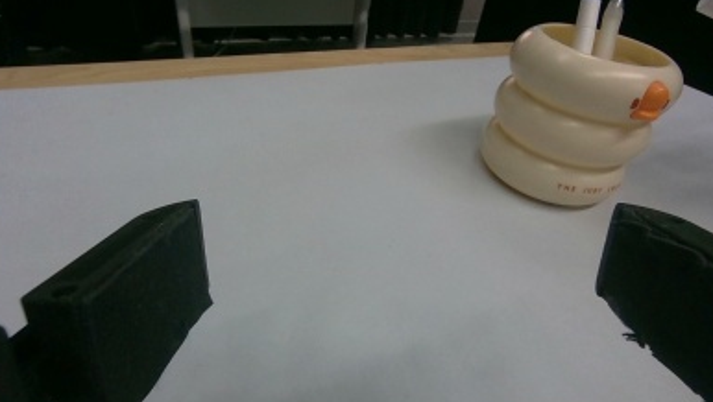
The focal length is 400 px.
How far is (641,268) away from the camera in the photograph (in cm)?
7.6

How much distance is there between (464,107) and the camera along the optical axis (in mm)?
384

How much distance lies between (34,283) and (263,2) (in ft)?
5.439

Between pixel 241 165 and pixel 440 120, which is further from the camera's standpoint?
pixel 440 120

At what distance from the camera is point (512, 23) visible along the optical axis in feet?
4.480

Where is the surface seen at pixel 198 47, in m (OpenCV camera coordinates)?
(-0.733, -0.718, 1.875)

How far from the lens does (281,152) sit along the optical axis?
0.948 ft

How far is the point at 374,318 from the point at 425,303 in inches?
1.12

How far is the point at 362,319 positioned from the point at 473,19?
3.000 m

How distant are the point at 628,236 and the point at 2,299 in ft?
0.769

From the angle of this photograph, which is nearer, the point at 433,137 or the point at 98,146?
the point at 98,146

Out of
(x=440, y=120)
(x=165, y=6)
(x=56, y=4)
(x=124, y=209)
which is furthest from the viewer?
(x=165, y=6)

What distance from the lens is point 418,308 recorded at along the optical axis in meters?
0.197

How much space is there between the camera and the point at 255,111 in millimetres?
330

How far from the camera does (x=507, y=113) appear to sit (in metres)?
0.264

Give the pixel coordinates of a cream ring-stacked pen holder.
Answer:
[580,111]

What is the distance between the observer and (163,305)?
7.1 centimetres

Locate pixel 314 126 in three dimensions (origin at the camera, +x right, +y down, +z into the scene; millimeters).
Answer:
(-33, -60, 322)
